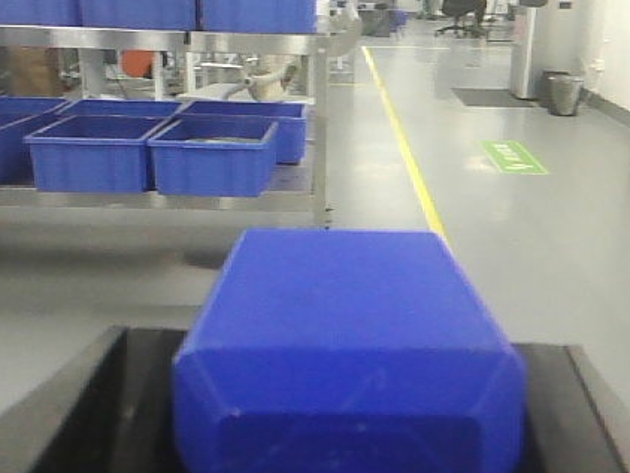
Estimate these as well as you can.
Question: I'd like to know the distance between the squatter blue block at (342,334) and the spot at (206,181).
A. 2149 mm
B. 1260 mm
Answer: A.

Question: I'd like to know the distance between the spot at (285,149) and the spot at (288,112).
A. 443 mm
B. 211 mm
C. 306 mm
D. 642 mm
Answer: B.

Question: I'd like to know the distance between the spot at (273,355) and the spot at (400,430).
Answer: 16 mm

